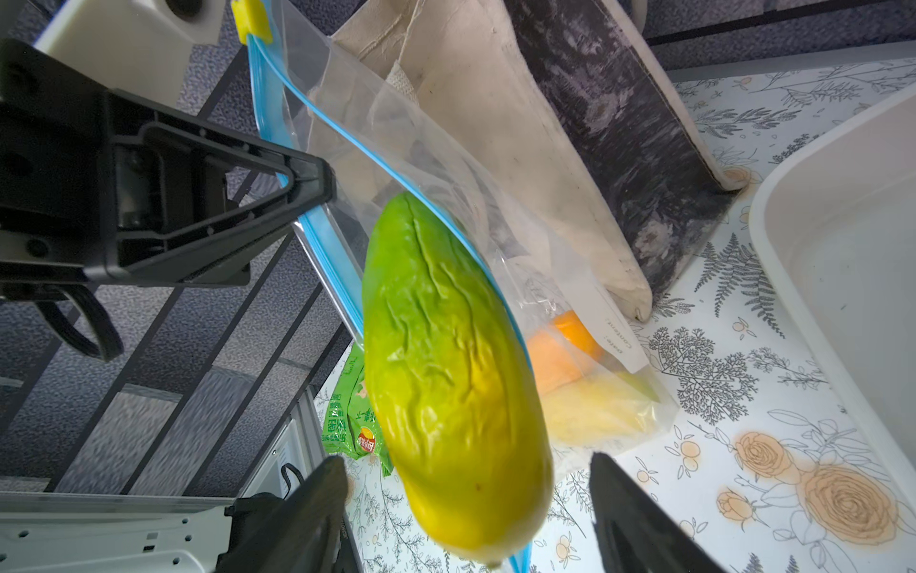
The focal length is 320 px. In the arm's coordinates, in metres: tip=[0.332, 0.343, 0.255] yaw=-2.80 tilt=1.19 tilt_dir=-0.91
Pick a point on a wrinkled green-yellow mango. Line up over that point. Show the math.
Wrinkled green-yellow mango: pixel (445, 347)
Spot straight below the gripper: (464, 471)
Offset right in the picture: about 0.008 m (measured parallel to the ground, though from here the point appears left of the landing spot)
Offset up in the picture: about 0.028 m
Picture right, in the arm's axes = (cos(yaw), sin(yaw)) = (cos(-2.80), sin(-2.80)) = (-0.942, -0.335)
Picture up, in the arm's axes = (-sin(yaw), cos(yaw)) = (0.335, -0.942)
Move = offset right * picture right + offset up * picture up = 0.008 * (-0.942, -0.335) + 0.028 * (0.335, -0.942) = (0.002, -0.029) m
Target = tip + move = (0.332, 0.343) + (0.002, -0.029) = (0.334, 0.314) m
Distance to move = sqrt(0.002^2 + (-0.029)^2) = 0.029 m
Lined up already (within 0.02 m)? 0.029 >= 0.02, so no
